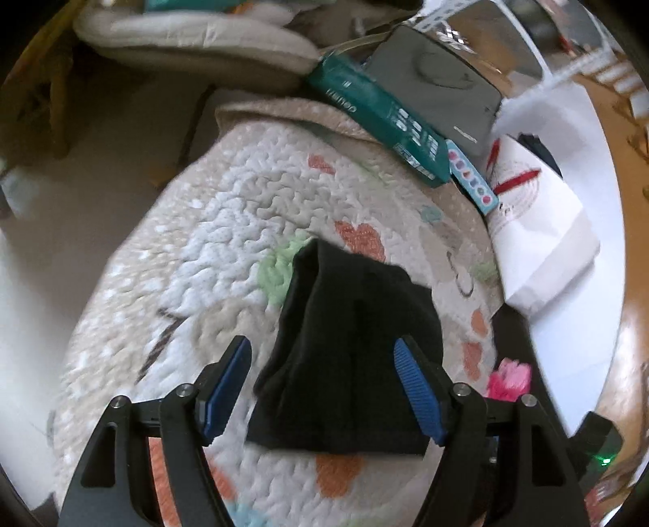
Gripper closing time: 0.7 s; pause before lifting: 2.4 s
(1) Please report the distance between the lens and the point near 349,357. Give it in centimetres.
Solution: 16.8 cm
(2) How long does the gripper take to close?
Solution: The gripper takes 0.7 s to close.
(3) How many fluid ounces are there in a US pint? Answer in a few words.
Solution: 16 fluid ounces
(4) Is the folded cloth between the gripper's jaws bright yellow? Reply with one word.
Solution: No
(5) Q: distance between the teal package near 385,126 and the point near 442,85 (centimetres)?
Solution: 33.4 cm
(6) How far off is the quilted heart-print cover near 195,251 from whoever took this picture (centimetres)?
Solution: 18.9 cm
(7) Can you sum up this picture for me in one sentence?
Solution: A black gripper with blue pads reaches toward a folded dark cloth on a quilted, patterned cover, with a teal box, a white bag and other clutter nearby.
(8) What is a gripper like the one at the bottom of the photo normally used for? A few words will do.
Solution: Grasping and moving objects
